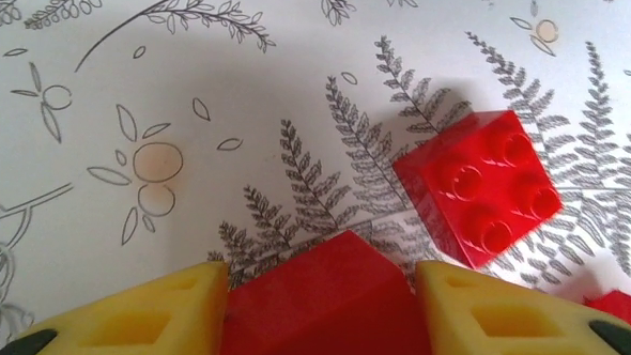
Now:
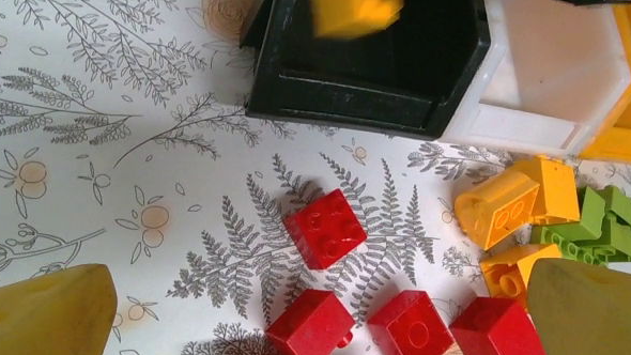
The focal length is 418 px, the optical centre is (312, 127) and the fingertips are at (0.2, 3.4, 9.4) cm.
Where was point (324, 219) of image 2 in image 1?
[481, 176]
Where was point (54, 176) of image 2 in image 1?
out of view
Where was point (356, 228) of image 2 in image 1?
[544, 193]
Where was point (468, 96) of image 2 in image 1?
out of view
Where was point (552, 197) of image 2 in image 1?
out of view
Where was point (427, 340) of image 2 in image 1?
out of view
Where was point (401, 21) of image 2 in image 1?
out of view
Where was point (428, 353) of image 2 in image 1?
out of view
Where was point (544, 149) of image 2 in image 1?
out of view
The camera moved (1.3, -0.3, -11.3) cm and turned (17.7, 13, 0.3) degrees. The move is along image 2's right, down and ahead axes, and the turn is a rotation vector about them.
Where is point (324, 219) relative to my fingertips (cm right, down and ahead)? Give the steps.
Match in image 1: (481, 176)
Lens distortion: small
Without the rotation = (481, 176) rotated by (-17.7, -13, -0.3) degrees = (388, 308)
Parallax in y = 308 - 219 = 89 px
Pixels from centre = 308 - 127 = 181 px
Depth = (focal length * move down - pixels from centre * move ahead) / parallax = (418 * (-0.3) - 181 * (-11.3)) / 89 = (-125.4 - (-2045.3)) / 89 = 1919.9 / 89 = 21.6 cm
Right of the camera = (x - centre x) * depth / focal length = (324 - 312) * 21.6 / 418 = 0.6 cm
Down from the camera = (y - centre y) * depth / focal length = (219 - 127) * 21.6 / 418 = 4.8 cm
Offset = (right, down, depth) - fingertips = (0.6, 4.8, 21.6) - (0.2, 3.4, 9.4) = (0.4, 1.4, 12.2) cm
If I closed now, would that point be between the fingertips? no
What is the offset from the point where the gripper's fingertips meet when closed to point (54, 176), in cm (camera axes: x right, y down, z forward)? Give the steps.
Match in image 1: out of view, so can't triangulate
Depth ~ 19.2 cm
Right of the camera ~ -12.0 cm
Down from the camera ~ 2.3 cm
Offset = (right, down, depth) - fingertips = (-12.0, 2.3, 19.2) - (0.2, 3.4, 9.4) = (-12.2, -1.1, 9.8) cm
If I closed now, would that point be between the fingertips? no
